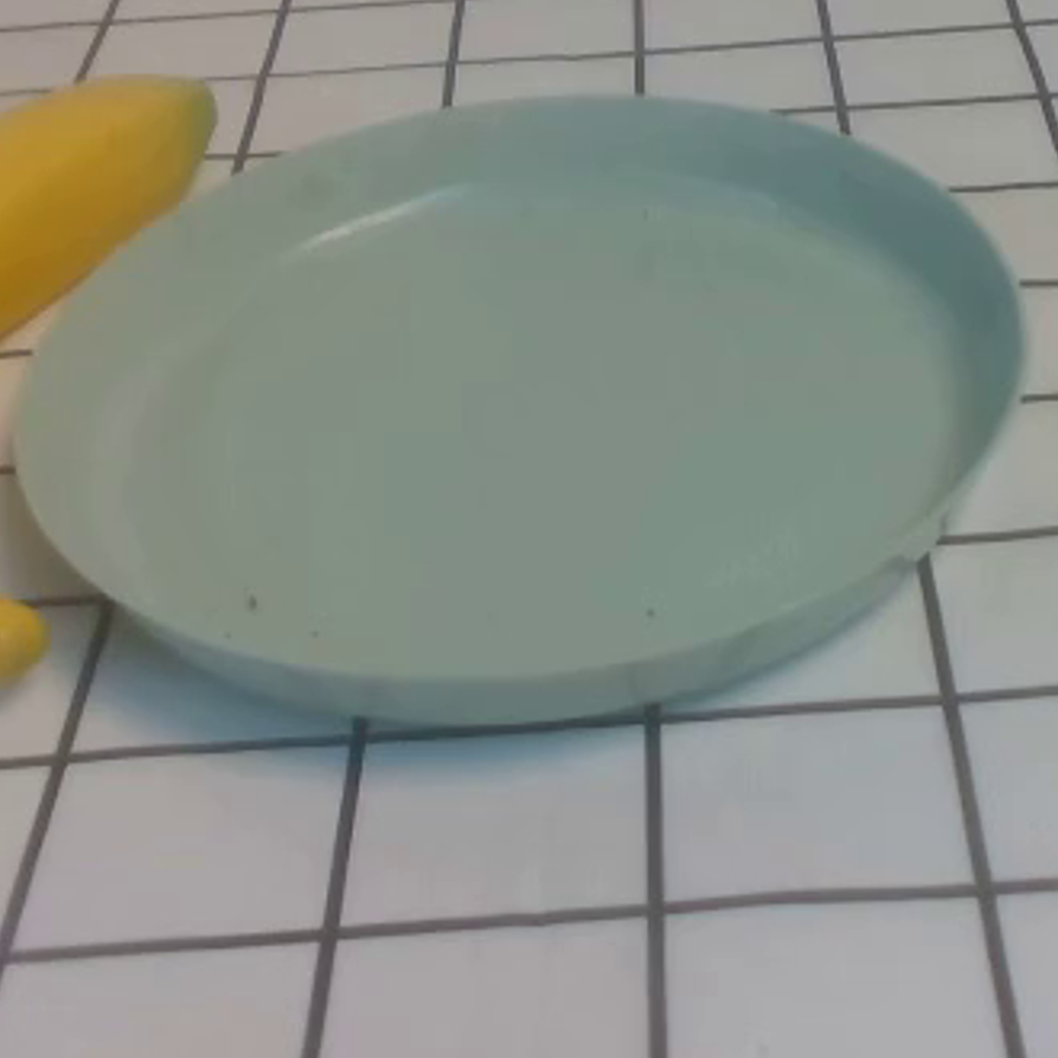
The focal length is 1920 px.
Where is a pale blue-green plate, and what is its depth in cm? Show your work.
Position in the image: (520, 408)
Opposite edges: (17, 463), (1022, 362)
Size in pixels = √((1022 - 17)² + (463 - 362)²) = 1010 px
True size ≈ 18.2 cm
Distance from the camera = focal length × true size / size in pixels = 1920 × 18.2 / 1010 = 34.6 cm
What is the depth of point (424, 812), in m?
0.298
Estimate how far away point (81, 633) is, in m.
0.330
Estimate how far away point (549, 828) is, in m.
0.295
